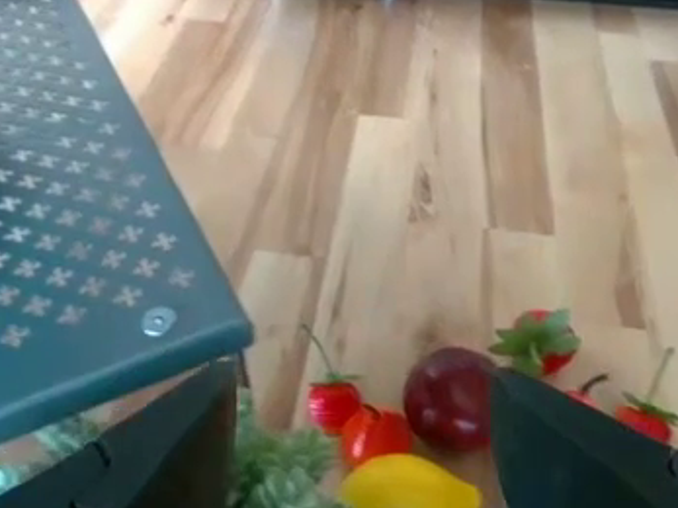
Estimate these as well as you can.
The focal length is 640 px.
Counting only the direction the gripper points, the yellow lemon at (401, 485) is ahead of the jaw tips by 4.7 in.
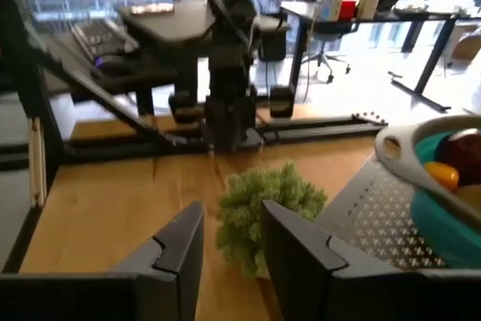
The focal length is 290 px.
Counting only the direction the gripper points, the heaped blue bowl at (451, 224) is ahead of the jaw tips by 3.2 in.
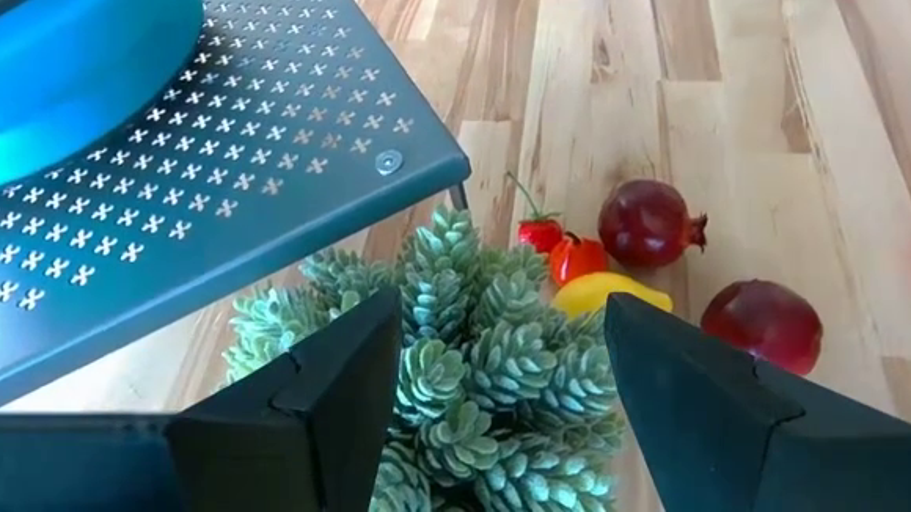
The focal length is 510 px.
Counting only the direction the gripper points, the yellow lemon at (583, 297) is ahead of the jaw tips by 5.1 in.
